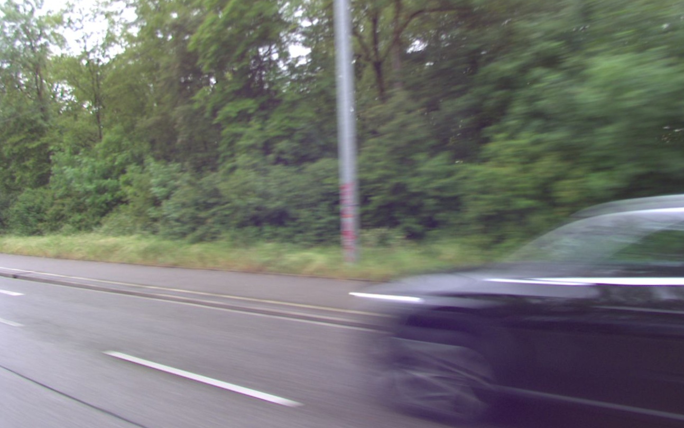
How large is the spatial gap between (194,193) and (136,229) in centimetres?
523

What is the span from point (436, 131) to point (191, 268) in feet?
26.4

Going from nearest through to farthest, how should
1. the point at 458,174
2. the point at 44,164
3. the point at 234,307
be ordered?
the point at 234,307
the point at 458,174
the point at 44,164

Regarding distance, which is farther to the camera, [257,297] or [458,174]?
[458,174]

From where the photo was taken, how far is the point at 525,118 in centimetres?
1311

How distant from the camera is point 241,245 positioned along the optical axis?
15895 mm

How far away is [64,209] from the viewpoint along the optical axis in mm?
27776

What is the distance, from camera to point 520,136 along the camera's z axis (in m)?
12.8

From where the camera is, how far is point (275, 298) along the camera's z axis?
966 centimetres

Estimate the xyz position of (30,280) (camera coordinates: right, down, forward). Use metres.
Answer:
(-9.36, 1.94, 15.09)

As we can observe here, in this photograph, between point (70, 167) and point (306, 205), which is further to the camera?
point (70, 167)

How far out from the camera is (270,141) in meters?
19.1

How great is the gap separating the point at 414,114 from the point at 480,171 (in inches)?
89.2

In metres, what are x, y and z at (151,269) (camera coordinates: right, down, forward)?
(-5.74, 1.63, 15.47)

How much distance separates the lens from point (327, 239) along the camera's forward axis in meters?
14.9

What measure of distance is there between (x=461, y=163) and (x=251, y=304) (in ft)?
25.4

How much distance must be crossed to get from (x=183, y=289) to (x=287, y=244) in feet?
13.8

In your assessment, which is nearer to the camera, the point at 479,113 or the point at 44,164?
the point at 479,113

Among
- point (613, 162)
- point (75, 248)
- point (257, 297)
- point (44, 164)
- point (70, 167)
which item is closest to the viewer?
point (257, 297)

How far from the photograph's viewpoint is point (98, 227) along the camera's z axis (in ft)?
85.3

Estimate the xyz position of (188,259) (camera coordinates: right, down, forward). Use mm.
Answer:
(-4580, 1318, 15381)

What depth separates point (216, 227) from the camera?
17067 mm

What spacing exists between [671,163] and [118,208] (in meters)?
24.1
